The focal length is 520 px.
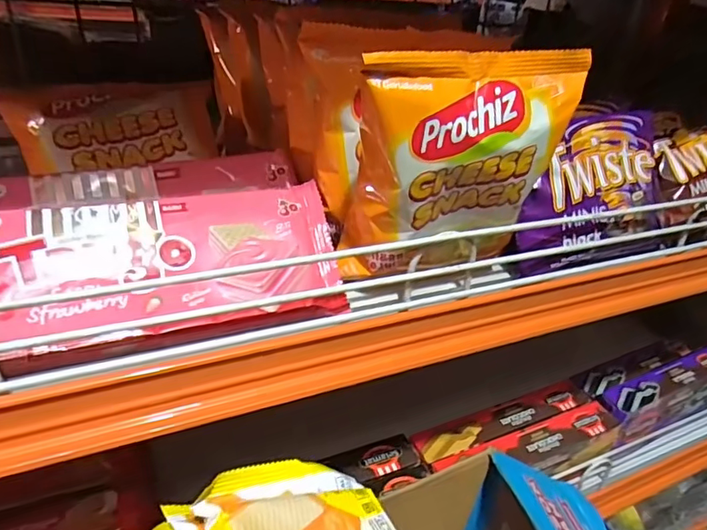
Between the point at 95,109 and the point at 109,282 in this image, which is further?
the point at 95,109

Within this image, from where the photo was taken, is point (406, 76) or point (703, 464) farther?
point (703, 464)

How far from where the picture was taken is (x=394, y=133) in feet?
0.740

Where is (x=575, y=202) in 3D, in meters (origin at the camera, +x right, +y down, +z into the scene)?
(0.143, -0.040, 0.323)

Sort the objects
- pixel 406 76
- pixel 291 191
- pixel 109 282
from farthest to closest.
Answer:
1. pixel 291 191
2. pixel 109 282
3. pixel 406 76

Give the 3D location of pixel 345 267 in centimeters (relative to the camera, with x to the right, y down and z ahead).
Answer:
(-0.4, 0.1, 29.7)

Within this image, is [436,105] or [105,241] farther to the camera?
[105,241]

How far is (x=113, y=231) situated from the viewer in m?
0.263

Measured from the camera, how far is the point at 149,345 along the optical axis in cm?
25.1

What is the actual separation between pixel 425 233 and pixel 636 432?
447mm

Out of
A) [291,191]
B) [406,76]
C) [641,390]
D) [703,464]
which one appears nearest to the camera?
[406,76]

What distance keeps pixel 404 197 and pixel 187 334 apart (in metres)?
0.125

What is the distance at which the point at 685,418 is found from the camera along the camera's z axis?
634mm

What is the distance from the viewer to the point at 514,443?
1.606ft

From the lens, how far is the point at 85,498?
40.1 cm

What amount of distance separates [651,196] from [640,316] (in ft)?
1.531

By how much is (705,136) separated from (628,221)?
0.486 feet

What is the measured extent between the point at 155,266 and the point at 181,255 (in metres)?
0.013

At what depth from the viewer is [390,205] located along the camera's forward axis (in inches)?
9.92

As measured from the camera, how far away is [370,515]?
0.878 feet

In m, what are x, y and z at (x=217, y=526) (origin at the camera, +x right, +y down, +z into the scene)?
(-0.058, 0.113, 0.229)

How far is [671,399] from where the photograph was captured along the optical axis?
0.576 metres

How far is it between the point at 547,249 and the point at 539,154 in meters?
0.092
